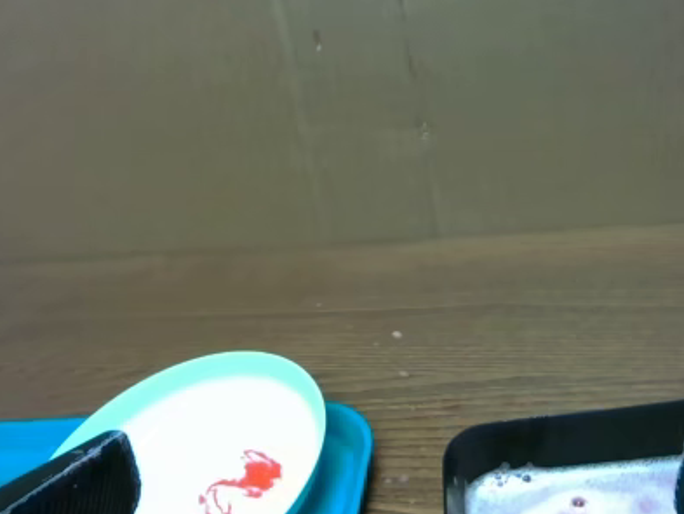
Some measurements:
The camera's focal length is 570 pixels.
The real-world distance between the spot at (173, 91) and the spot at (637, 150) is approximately fifty-three centimetres.
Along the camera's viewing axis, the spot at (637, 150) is fifty-three centimetres out.
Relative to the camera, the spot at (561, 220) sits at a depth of fifty-nine centimetres.
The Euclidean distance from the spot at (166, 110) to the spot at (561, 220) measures forty-nine centimetres.
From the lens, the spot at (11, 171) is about eighty-five centimetres away.
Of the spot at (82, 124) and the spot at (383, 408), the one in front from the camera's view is the spot at (383, 408).
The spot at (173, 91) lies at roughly seventy centimetres from the camera.
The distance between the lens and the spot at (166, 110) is seventy-one centimetres.
